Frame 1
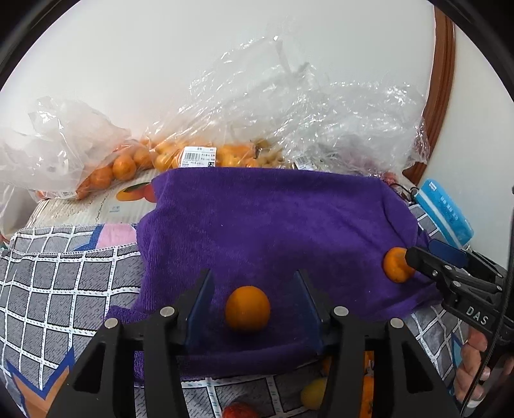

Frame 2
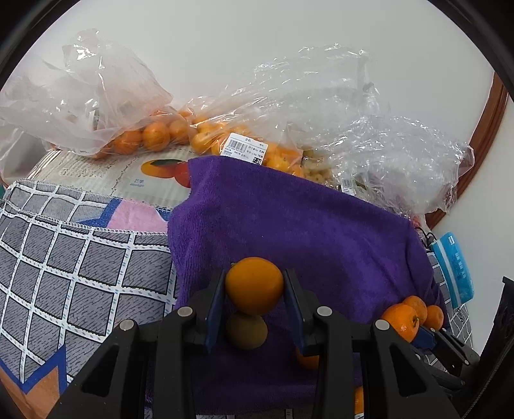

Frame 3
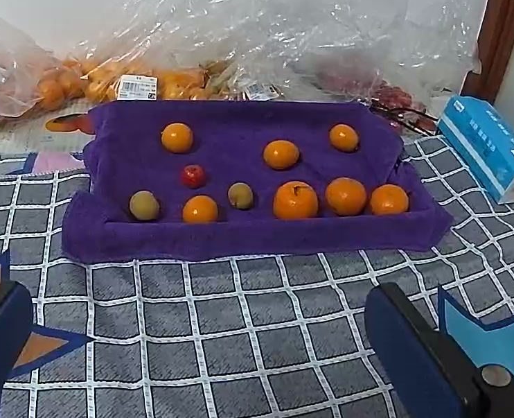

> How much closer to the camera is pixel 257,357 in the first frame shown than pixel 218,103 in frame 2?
13.3 cm
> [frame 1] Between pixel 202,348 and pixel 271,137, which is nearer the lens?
pixel 202,348
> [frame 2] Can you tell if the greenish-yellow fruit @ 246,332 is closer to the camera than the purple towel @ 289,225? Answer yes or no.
yes
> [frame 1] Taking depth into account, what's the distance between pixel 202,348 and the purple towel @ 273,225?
14.6 cm
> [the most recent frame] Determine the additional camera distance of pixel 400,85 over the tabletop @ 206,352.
31.5 cm
